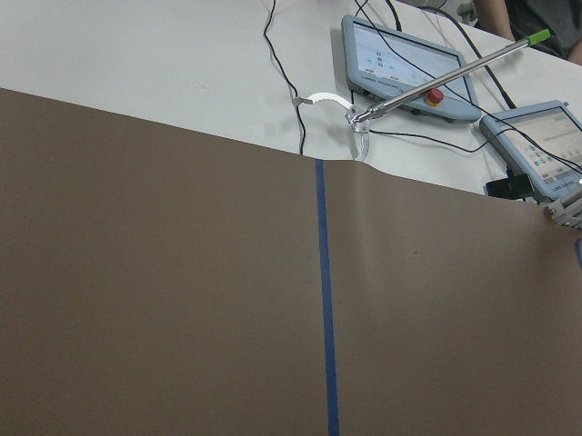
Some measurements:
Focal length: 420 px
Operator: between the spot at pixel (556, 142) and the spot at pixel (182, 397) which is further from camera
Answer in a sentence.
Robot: The spot at pixel (556, 142) sits farther back.
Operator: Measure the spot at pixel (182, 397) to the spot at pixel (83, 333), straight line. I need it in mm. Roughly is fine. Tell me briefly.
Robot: Roughly 96 mm in a straight line.
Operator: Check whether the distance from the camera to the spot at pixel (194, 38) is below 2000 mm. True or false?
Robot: true
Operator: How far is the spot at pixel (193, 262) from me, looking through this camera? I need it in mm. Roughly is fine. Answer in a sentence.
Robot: The depth is 407 mm.
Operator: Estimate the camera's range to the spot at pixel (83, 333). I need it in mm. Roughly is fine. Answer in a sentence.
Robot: It's 343 mm away.
